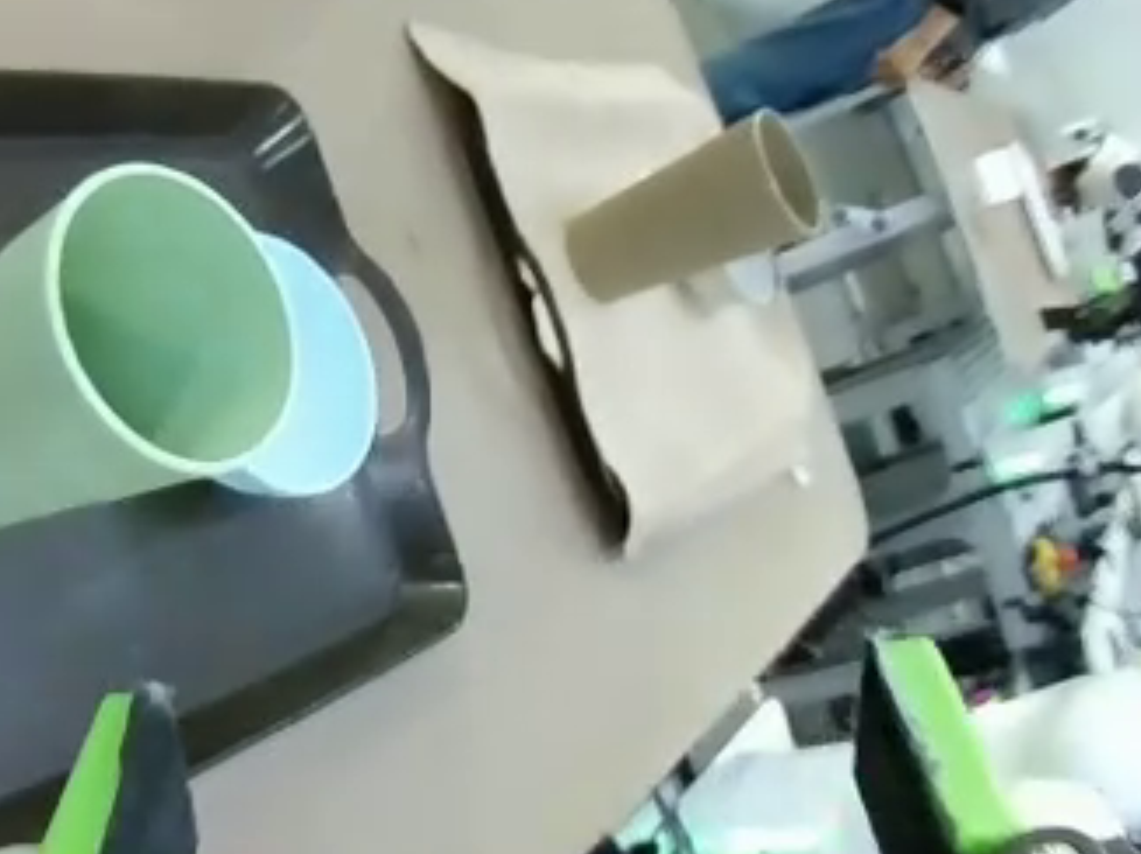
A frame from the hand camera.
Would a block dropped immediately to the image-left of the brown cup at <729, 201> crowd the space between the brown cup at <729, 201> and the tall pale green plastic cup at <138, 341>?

yes

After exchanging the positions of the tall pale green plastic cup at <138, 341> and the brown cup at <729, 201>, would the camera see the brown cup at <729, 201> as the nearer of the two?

yes

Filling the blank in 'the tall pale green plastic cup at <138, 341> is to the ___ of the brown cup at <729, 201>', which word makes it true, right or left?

left

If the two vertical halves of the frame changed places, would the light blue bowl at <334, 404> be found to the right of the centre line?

yes

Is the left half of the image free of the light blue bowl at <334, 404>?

no

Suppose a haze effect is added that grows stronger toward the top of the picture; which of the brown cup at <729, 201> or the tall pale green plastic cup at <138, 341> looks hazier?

the brown cup

